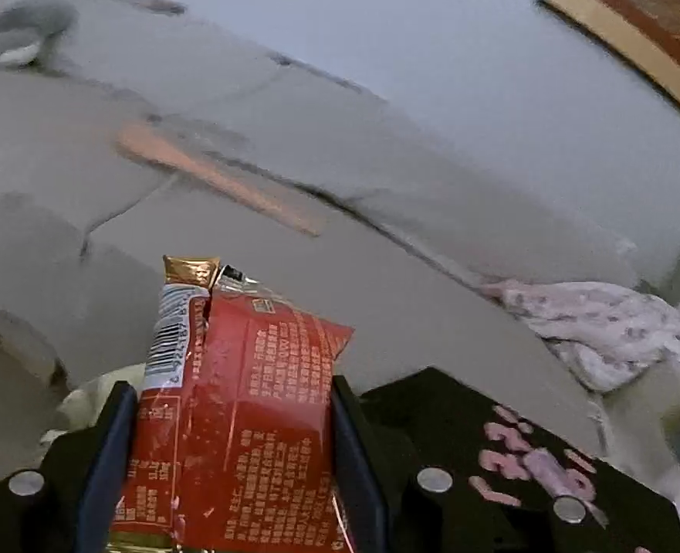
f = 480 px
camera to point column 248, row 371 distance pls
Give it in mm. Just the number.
108
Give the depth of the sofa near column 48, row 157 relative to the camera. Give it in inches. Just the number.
27.9
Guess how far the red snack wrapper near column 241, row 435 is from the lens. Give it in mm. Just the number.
99
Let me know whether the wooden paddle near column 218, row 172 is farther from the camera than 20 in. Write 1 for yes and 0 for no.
1
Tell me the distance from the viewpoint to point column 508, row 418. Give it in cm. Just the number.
60.8
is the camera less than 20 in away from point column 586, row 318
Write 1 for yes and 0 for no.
0
